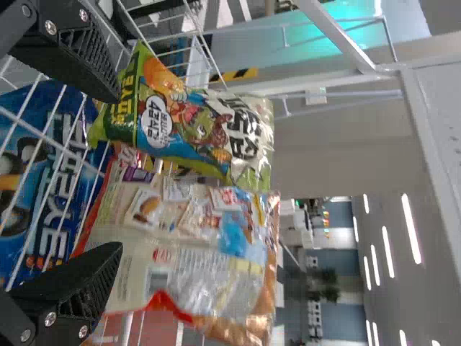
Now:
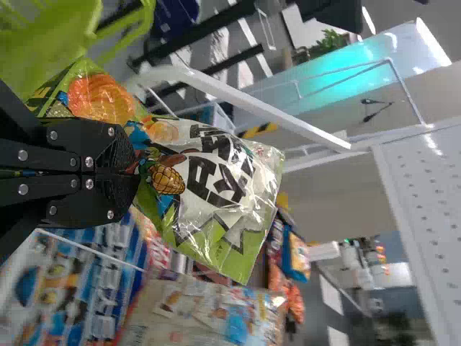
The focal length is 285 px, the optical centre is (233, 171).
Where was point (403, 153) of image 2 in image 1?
[438, 80]
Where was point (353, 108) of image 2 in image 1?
[337, 66]
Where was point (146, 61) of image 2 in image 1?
out of view
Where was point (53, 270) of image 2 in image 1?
out of view
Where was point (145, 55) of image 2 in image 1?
out of view
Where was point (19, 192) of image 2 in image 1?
out of view
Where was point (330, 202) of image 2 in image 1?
[298, 159]
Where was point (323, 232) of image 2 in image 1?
[284, 188]
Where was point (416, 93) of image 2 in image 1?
[401, 60]
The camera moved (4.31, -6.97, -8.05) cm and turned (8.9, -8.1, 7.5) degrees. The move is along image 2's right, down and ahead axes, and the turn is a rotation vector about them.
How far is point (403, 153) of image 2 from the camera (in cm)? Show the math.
Match in image 1: (438, 80)
Lens distortion: small
Without the rotation = (438, 80) rotated by (-8.9, 8.1, -7.5) degrees = (482, 89)
Disparity in x = 482 − 403 = 79 px
Pixels from centre = 482 − 233 = 249 px
Depth = (focal length × move right − pixels from centre × move ahead) / disparity = (285 × 4.31 − 249 × (-8.05)) / 79 = (1228.35 − (-2004.45)) / 79 = 3232.8 / 79 = 40.9 cm
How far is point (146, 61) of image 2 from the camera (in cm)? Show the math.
Match in image 1: out of view, so can't triangulate
Estimated depth ≈ 210.1 cm
